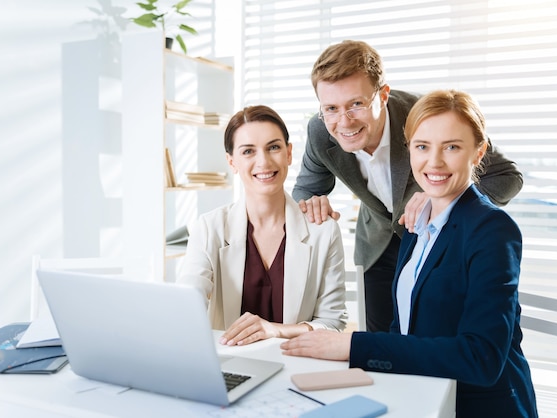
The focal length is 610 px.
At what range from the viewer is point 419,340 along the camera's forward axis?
120 centimetres

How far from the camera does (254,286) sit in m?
1.84

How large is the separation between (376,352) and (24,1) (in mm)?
2597

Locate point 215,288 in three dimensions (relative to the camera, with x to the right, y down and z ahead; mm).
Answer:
(-191, 241, 1857)

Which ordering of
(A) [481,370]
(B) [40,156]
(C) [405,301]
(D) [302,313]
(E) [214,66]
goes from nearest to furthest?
(A) [481,370] → (C) [405,301] → (D) [302,313] → (B) [40,156] → (E) [214,66]

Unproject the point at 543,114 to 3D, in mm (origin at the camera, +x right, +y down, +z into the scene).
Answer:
(1498, -534, 3478)

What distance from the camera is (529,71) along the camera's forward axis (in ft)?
11.5

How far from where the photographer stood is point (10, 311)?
296 centimetres

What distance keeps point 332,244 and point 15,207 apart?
180 cm

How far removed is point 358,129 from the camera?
186cm

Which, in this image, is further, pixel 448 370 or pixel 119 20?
pixel 119 20

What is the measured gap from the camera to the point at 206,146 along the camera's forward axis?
4097mm

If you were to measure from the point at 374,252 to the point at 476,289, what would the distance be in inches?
42.0

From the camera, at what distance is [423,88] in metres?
3.82

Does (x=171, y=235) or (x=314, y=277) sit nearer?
(x=314, y=277)

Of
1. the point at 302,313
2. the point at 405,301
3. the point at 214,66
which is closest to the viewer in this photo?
the point at 405,301

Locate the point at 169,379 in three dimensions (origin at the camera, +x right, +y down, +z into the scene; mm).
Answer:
(-184, 289, 1035)

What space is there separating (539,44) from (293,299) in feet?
8.14

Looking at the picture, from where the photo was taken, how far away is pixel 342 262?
6.20 feet

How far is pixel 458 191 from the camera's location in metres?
1.41

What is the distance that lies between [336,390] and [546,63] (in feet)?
9.90

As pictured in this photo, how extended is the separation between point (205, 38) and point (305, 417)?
3.80 m
